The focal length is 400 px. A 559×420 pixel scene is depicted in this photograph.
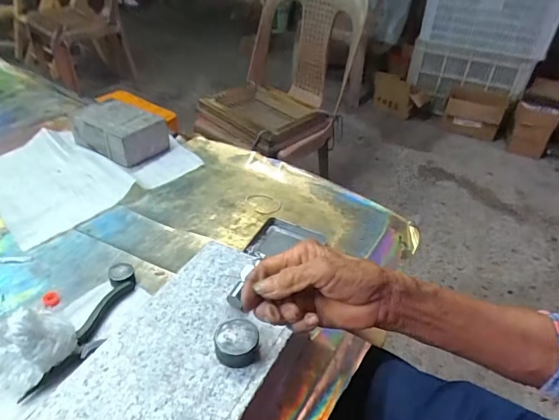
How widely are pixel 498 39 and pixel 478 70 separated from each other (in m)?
0.169

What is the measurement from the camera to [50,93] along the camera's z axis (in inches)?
42.88

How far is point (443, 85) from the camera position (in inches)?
84.41

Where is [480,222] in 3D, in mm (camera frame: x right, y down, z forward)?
(750, 47, 1502)

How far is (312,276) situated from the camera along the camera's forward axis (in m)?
0.309

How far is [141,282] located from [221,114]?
3.281 feet

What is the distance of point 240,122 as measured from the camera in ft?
4.361

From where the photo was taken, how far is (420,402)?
466 millimetres

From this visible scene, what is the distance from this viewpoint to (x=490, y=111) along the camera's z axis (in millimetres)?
1980

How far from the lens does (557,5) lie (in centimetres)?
167.4

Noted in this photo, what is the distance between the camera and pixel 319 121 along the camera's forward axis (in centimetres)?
122.8

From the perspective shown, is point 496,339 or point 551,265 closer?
point 496,339

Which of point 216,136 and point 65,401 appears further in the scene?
point 216,136

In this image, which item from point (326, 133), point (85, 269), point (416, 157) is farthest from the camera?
point (416, 157)

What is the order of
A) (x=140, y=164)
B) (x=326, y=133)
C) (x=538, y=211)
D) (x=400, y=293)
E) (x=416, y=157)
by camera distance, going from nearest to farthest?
(x=400, y=293), (x=140, y=164), (x=326, y=133), (x=538, y=211), (x=416, y=157)

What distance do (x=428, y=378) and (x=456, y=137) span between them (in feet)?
6.026

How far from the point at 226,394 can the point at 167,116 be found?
1743 mm

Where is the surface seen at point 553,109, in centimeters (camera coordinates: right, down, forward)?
(129.3, -47.2, 189.4)

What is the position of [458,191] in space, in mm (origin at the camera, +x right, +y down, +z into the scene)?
(748, -79, 1681)

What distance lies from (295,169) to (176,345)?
43.2cm

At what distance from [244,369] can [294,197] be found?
0.376 metres

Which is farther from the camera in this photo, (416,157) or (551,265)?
(416,157)

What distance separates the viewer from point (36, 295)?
19.85 inches
